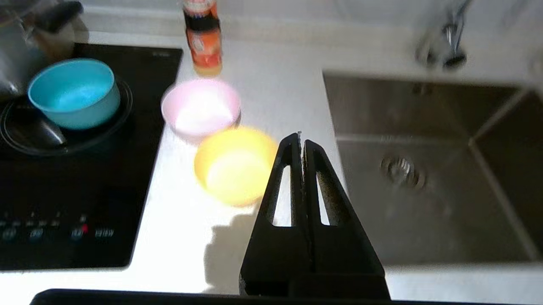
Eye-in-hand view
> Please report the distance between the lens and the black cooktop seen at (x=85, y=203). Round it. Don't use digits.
Thirty-six centimetres.
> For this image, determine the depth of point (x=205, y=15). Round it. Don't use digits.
Forty-five centimetres.
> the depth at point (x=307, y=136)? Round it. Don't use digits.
Forty-eight centimetres.
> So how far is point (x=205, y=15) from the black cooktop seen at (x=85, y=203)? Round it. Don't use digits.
Thirty-four centimetres.
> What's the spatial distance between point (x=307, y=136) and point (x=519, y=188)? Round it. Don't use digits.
Fifty-nine centimetres.
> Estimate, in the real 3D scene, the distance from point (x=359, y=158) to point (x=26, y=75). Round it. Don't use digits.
Seventy-one centimetres.
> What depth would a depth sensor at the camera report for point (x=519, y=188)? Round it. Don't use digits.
Sixty-seven centimetres.
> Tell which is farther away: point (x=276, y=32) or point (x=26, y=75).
Point (x=276, y=32).
